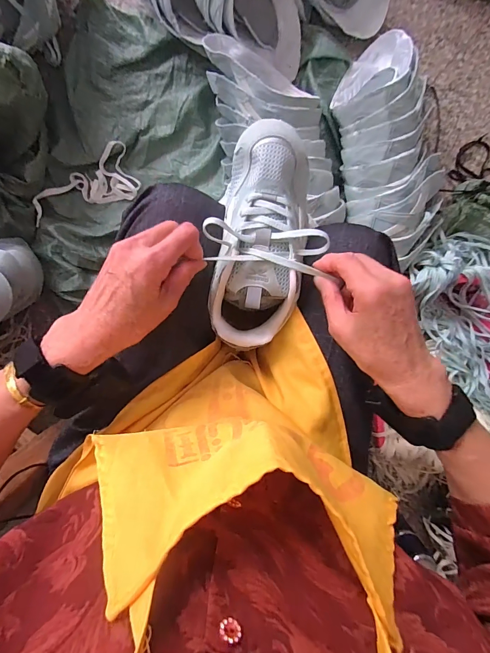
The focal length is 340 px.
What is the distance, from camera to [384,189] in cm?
63.5

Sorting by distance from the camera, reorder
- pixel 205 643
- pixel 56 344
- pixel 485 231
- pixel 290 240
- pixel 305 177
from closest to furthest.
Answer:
pixel 205 643 < pixel 56 344 < pixel 290 240 < pixel 305 177 < pixel 485 231

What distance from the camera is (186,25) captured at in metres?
0.65

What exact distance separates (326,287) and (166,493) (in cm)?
22.9

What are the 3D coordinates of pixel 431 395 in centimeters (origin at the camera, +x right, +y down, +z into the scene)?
(15.9, 5.9, 28.8)

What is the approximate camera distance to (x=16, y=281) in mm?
612

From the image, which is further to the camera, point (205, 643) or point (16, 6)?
point (16, 6)

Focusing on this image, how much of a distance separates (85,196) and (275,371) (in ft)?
2.02

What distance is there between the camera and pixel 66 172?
2.412ft

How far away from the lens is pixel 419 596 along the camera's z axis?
0.697 ft

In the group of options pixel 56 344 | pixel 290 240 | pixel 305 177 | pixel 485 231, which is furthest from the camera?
pixel 485 231

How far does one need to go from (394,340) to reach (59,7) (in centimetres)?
95.0

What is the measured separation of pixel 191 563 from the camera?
201 millimetres

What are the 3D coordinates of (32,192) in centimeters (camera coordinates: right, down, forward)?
(-45.1, -28.4, 71.0)

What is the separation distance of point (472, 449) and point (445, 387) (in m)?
0.05

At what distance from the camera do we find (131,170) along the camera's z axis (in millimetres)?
745

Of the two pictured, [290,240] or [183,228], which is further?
[290,240]

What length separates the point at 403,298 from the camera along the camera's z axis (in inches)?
11.14

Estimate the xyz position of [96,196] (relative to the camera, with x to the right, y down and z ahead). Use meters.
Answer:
(-0.326, -0.284, 0.735)

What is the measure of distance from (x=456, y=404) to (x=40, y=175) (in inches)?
32.75

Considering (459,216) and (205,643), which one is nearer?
(205,643)

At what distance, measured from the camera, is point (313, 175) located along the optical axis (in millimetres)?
618

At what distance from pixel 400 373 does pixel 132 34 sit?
871 mm
